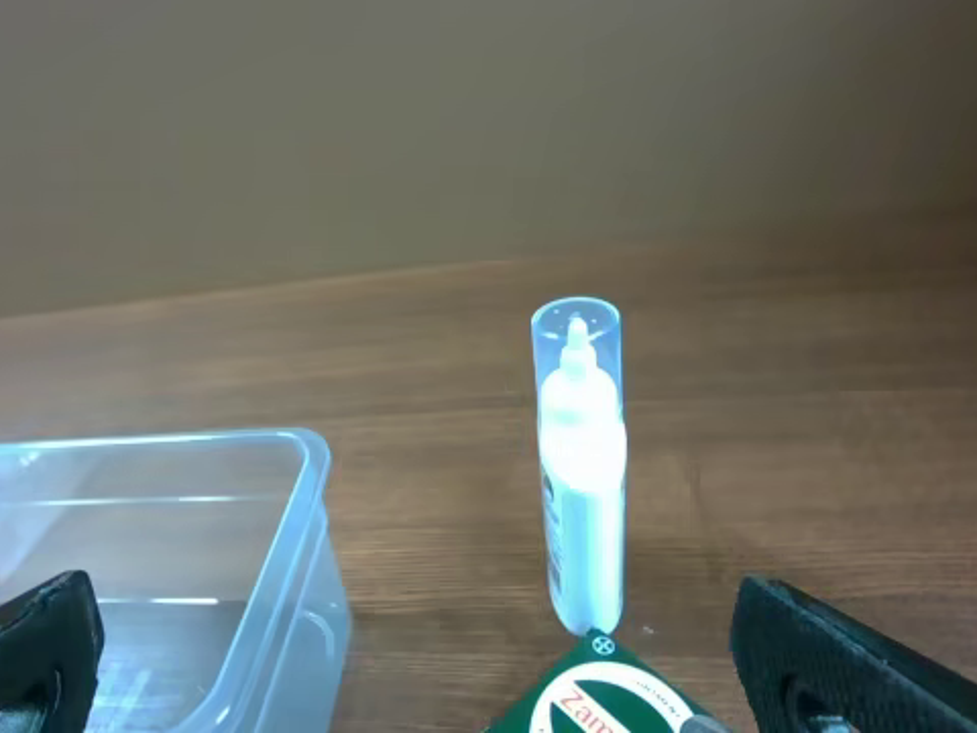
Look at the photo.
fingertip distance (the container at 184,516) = 24 cm
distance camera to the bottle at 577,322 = 21 cm
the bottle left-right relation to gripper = Right
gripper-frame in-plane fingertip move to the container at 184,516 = 11 cm left, then 12 cm down
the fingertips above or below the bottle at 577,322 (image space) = Below
